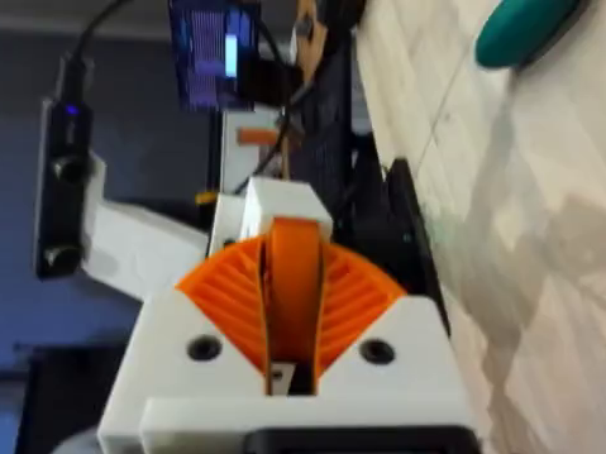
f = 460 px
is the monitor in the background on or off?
on, screen is lit
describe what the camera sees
A blurry, sideways view of a white and orange gripper next to a light wood-look surface with a green object on it, with a lit screen and dark equipment in the background.
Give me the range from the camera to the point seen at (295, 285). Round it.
approx. 15cm
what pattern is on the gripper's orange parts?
parallel slanted ridges
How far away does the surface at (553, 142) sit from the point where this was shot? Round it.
approx. 27cm
